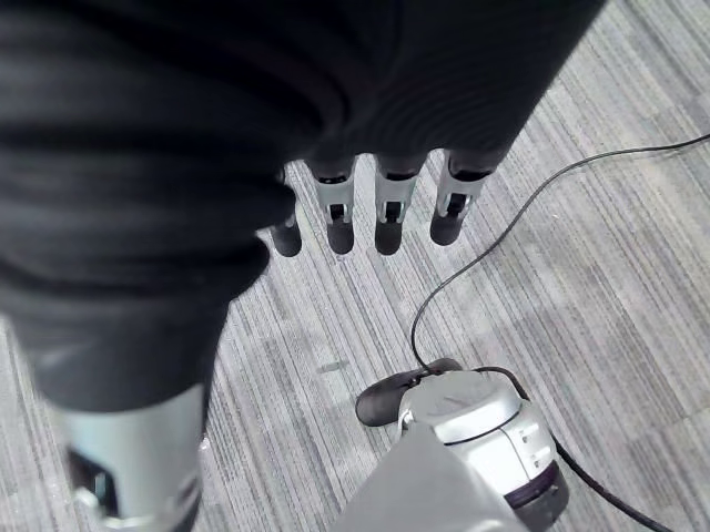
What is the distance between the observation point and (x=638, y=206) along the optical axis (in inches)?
22.16

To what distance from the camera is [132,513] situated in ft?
0.323

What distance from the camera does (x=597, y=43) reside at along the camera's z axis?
1.910 feet

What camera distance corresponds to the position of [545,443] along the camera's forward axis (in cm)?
24.8

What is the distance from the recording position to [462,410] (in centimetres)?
25.9

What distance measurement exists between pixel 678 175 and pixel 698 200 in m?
0.049

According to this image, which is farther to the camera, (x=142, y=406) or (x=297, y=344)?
(x=297, y=344)

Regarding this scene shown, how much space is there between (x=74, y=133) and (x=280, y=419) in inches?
23.23

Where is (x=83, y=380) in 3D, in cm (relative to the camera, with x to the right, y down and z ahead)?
(-5.0, 1.9, 6.9)

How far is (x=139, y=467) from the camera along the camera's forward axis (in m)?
0.092

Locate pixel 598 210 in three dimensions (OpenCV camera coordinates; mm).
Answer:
(422, -118, 569)

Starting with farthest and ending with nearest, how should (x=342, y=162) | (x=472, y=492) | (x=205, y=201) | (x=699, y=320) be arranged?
(x=699, y=320) > (x=472, y=492) > (x=342, y=162) > (x=205, y=201)

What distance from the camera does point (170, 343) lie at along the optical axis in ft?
0.227

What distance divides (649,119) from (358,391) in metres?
0.647

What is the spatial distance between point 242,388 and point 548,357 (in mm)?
498

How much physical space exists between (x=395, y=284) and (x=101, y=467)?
1.716 ft

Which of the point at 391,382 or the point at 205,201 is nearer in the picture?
the point at 205,201

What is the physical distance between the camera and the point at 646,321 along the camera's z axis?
542 millimetres

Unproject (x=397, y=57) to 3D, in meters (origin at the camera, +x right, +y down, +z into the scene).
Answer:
(0.011, -0.041, 0.064)

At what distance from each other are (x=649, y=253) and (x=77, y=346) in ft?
2.400

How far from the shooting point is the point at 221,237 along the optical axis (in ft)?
0.210

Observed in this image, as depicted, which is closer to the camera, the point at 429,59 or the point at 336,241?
the point at 429,59

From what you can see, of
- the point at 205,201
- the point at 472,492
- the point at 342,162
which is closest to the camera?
the point at 205,201
